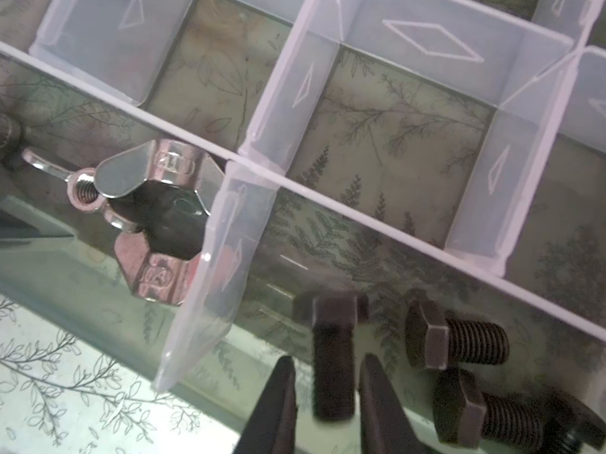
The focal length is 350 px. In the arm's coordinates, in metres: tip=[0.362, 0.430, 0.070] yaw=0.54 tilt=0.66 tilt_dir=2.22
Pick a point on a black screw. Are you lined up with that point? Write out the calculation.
Black screw: at (445, 340)
Where the gripper would land if lowered straight down: (323, 376)
Error right in the picture ≈ 0.039 m
Error up in the picture ≈ 0.003 m
Picture right, in the arm's axes = (cos(yaw), sin(yaw)) = (cos(0.54), sin(0.54)) = (0.858, 0.514)
Picture up, in the arm's axes = (-sin(yaw), cos(yaw)) = (-0.514, 0.858)
Move = error right × picture right + error up × picture up = 0.039 × (0.858, 0.514) + 0.003 × (-0.514, 0.858) = (0.032, 0.023) m
New position = tip + move = (0.362, 0.430) + (0.032, 0.023) = (0.394, 0.453) m
Distance to move = √(0.032² + 0.023²) = 0.039 m
Lined up (within 0.02 m)? 0.039 ≥ 0.02, so no
